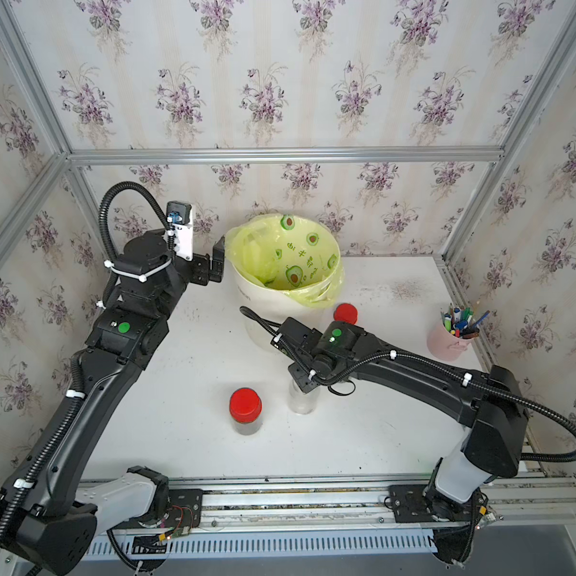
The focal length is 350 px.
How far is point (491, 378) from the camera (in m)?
0.457
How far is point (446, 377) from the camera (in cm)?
47.1
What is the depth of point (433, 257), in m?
1.264
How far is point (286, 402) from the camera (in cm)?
89.7
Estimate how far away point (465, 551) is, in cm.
70.1
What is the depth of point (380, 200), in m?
1.119
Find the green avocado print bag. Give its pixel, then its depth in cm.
(300, 258), 95.7 cm
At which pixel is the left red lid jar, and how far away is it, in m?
(246, 404), 0.772 m
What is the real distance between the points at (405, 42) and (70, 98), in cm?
81.2
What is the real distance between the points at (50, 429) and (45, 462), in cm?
3.5
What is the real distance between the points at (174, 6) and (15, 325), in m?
0.780
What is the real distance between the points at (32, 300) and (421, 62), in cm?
110.5
